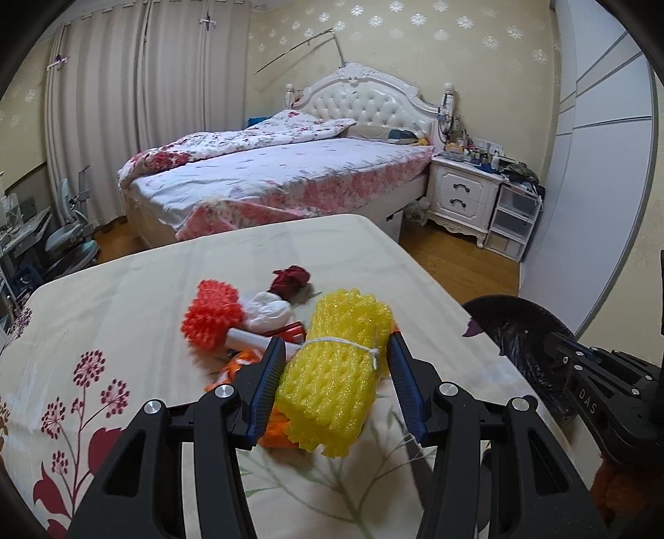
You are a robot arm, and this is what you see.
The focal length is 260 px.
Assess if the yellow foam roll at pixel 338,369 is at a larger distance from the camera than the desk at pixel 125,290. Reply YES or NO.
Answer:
NO.
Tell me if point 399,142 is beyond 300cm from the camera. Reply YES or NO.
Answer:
NO.
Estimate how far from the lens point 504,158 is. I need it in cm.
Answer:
Close to 144.3cm.
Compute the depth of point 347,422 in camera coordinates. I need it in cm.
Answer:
Close to 8.5cm.
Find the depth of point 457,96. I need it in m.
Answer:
Approximately 1.511m.
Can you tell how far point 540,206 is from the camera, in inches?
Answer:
48.7in or so.
